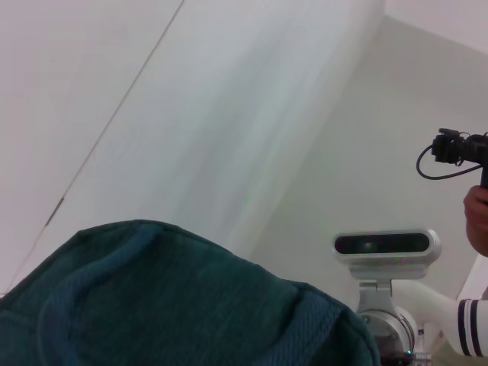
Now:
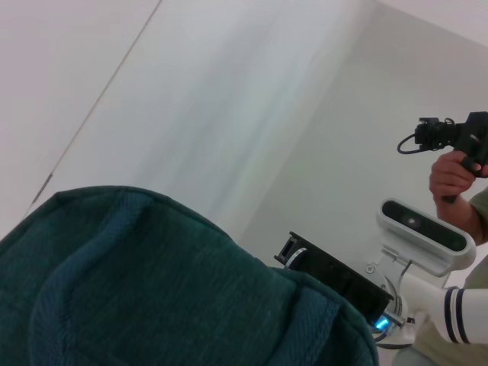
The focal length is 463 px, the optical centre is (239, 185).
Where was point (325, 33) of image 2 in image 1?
[331, 48]
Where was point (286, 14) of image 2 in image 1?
[291, 31]
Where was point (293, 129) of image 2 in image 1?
[300, 143]
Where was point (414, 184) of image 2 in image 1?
[424, 196]
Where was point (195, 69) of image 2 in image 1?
[203, 88]
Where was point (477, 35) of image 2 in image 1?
[483, 46]
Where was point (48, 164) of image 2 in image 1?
[60, 185]
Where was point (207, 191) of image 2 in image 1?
[216, 207]
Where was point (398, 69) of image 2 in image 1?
[404, 82]
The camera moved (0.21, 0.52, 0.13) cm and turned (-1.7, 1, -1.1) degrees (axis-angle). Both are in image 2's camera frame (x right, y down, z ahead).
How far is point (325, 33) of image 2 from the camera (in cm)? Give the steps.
Match in image 1: (331, 48)
Lens distortion: small
With the camera's turn undone = (331, 48) rotated by (1.7, -1, 1.1) degrees = (326, 35)
Disparity in y = 35 - 33 = 2 px, too small to triangulate
Depth ~ 135.8 cm
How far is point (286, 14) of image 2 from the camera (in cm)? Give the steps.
Match in image 1: (291, 31)
Lens distortion: small
With the camera's turn undone = (291, 31) rotated by (1.7, -1, 1.1) degrees = (286, 17)
Disparity in y = 17 - 14 = 3 px, too small to triangulate
Depth ~ 102.4 cm
